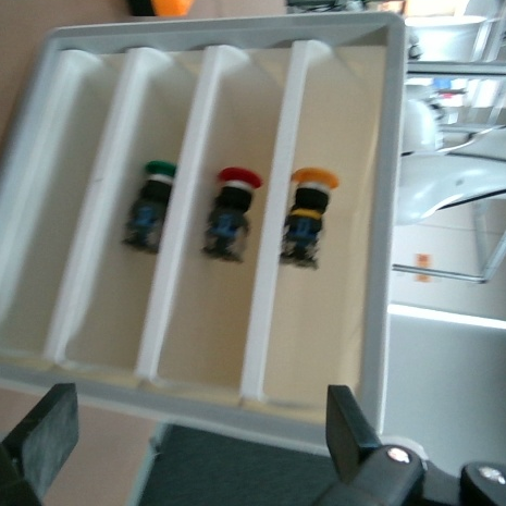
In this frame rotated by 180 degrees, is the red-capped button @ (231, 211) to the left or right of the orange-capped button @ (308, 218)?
right
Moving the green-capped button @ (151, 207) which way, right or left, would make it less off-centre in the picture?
right
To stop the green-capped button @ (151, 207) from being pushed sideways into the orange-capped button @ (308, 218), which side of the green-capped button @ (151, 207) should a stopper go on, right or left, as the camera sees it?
right
